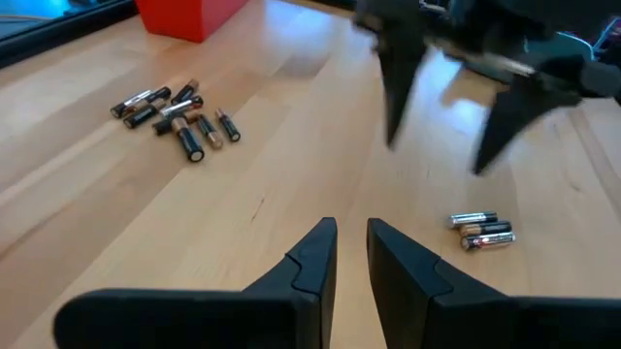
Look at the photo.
| the surface at (x=406, y=181) z-depth | 28.1 cm |
| closer: the surface at (x=311, y=251) or the surface at (x=423, y=20) | the surface at (x=311, y=251) |
| depth at the surface at (x=238, y=308) | 3.5 cm |
| foreground pick, the surface at (x=153, y=282) vs the surface at (x=110, y=82) | the surface at (x=153, y=282) |
| distance from the surface at (x=311, y=251) to the surface at (x=110, y=82) | 35.9 cm |
